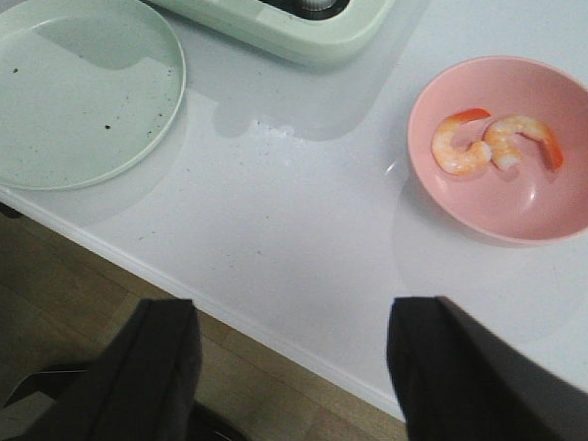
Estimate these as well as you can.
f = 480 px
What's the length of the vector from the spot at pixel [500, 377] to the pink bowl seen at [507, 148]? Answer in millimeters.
308 mm

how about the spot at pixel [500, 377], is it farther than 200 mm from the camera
no

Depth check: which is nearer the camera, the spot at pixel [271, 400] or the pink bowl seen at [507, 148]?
the pink bowl seen at [507, 148]

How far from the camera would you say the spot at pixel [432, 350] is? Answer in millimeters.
97 mm

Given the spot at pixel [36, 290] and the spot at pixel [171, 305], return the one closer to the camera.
the spot at pixel [171, 305]

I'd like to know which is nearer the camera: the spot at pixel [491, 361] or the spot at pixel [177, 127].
the spot at pixel [491, 361]

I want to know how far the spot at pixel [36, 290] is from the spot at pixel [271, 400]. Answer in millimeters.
589 mm

